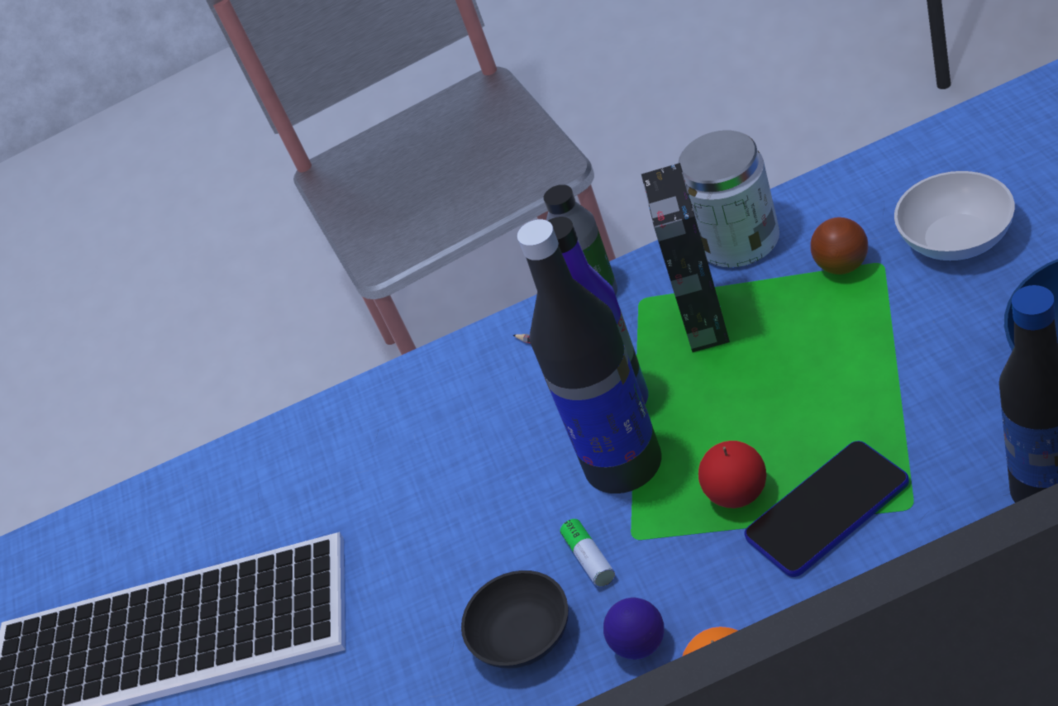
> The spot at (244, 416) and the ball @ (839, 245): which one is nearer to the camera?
ball @ (839, 245)
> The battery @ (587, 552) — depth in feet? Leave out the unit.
4.5
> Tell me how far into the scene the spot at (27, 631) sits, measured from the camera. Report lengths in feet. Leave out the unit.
4.9
